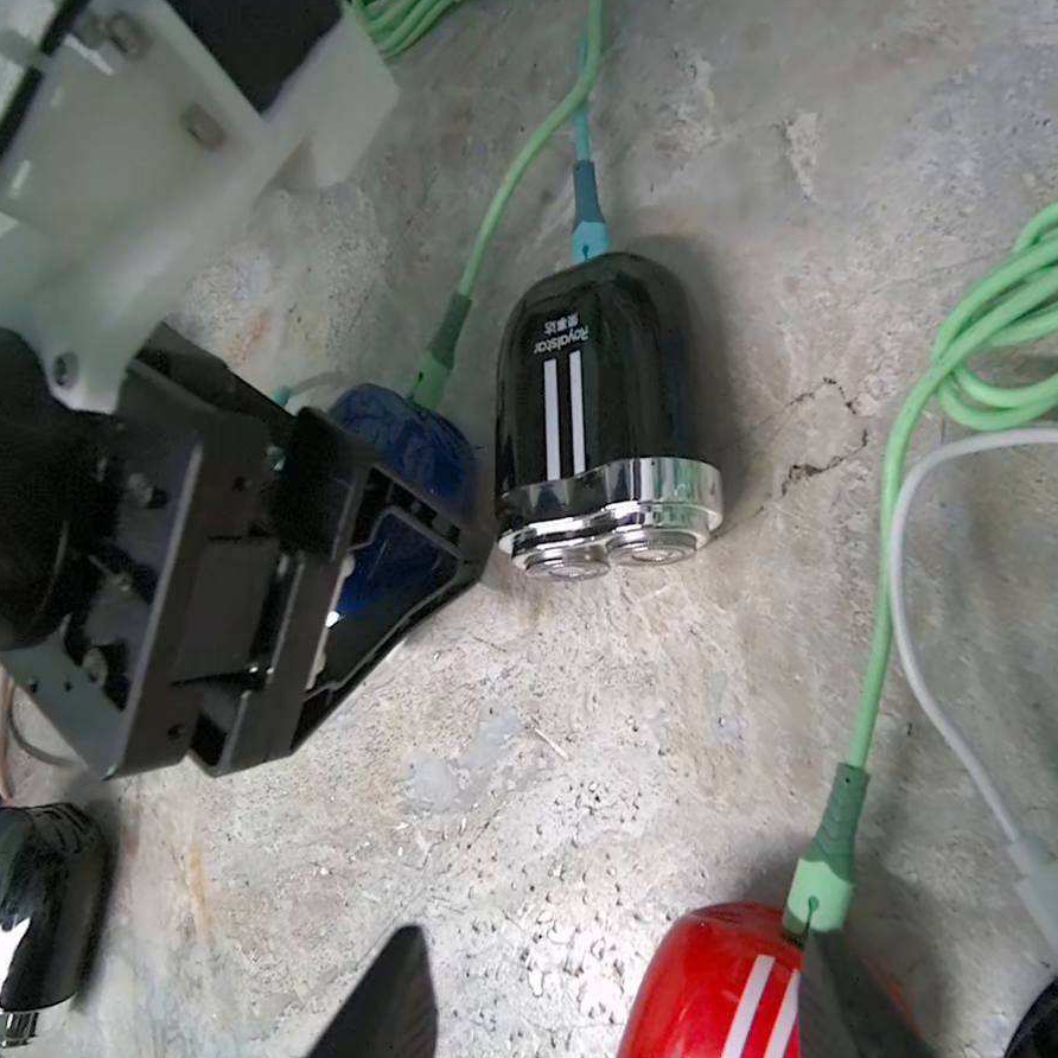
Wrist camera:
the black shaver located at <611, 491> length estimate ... 70 mm.
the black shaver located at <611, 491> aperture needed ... 49 mm.
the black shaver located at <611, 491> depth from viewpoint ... 178 mm.
